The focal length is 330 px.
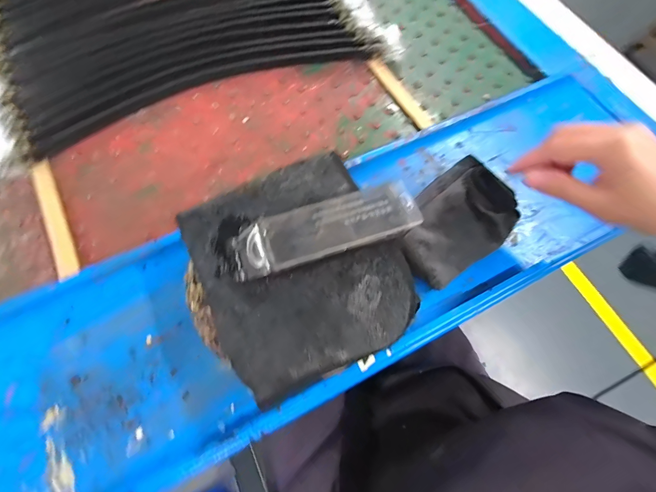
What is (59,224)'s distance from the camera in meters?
0.358

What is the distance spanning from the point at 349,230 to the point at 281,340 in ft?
0.316

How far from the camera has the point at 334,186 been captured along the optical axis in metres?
0.293

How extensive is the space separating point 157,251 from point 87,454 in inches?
7.01

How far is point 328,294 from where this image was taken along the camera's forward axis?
251 millimetres

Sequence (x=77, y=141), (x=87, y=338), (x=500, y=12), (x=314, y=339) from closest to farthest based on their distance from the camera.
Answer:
(x=314, y=339), (x=87, y=338), (x=77, y=141), (x=500, y=12)

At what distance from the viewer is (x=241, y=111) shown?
0.431 m

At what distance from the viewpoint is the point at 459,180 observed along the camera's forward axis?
345 millimetres

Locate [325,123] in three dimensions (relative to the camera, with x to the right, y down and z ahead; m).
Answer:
(-0.003, -0.159, 0.431)

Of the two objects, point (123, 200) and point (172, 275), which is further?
point (123, 200)

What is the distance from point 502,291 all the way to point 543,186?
0.107m

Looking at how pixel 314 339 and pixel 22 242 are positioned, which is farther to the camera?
pixel 22 242

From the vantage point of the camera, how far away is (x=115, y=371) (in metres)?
0.291

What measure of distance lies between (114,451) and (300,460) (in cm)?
23.8

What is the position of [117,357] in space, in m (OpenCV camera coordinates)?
(-0.187, 0.100, 0.295)

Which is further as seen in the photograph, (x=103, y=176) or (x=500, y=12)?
(x=500, y=12)

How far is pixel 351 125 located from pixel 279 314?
28.4 cm

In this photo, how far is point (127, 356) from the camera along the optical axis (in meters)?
0.296

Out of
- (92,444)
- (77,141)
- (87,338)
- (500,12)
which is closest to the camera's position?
(92,444)

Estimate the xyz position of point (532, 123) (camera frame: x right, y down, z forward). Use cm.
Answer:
(26.3, -15.9, 42.7)

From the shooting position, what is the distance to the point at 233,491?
0.577 m

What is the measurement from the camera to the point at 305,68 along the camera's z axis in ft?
1.540

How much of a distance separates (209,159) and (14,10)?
1.300ft
